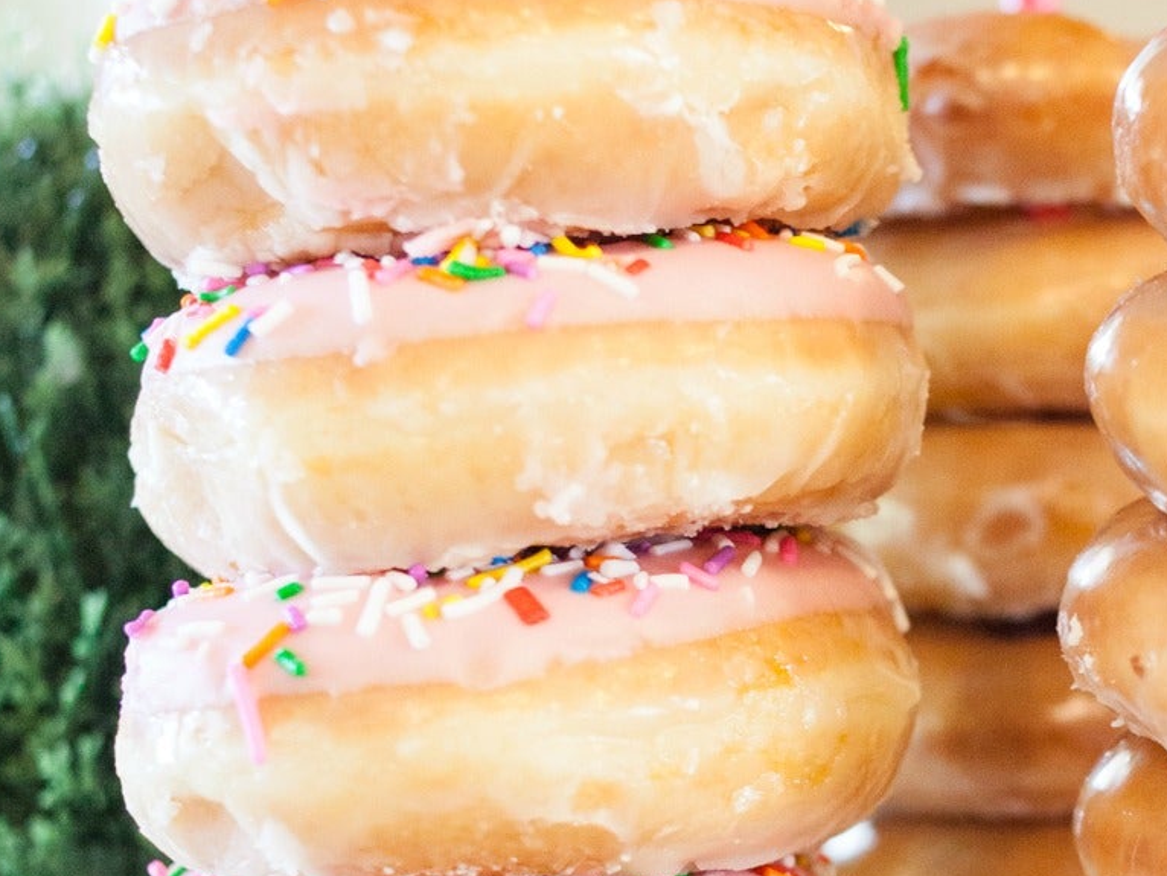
Let me know the depth of the surface at <0, 422>.
1. 58.9 cm
2. 35.3 cm
3. 98.3 cm
4. 21.2 cm
Answer:
1.
Estimate depth: the glazed doughnut near <492, 84>.
1. 19.3 cm
2. 46.9 cm
3. 12.4 cm
4. 30.1 cm
Answer:
2.
Give the depth of the surface at <372, 602> relative to the camera.
1. 47.8 cm
2. 81.7 cm
3. 139.5 cm
Answer:
1.
Compute the norm of the vector from the glazed doughnut near <492, 84> to the surface at <372, 602>.
1. 2.9 cm
2. 5.9 cm
Answer:
2.
Estimate how far from the lens the surface at <797, 683> is.
1. 25.9 cm
2. 49.2 cm
Answer:
2.
